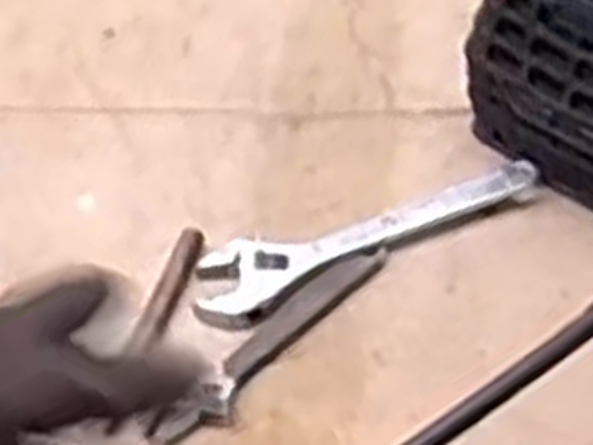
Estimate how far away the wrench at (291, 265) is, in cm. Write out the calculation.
Edge pixels: (196, 313), (527, 161)
Real span across the line of sight ≈ 35.1 cm
Span in pixels = sqrt((527 - 196)^2 + (313 - 161)^2) = 364 px
Focal length ≈ 1390 px
Depth = focal length * real span / span in pixels = 1390 * 35.1 / 364 = 134.0 cm
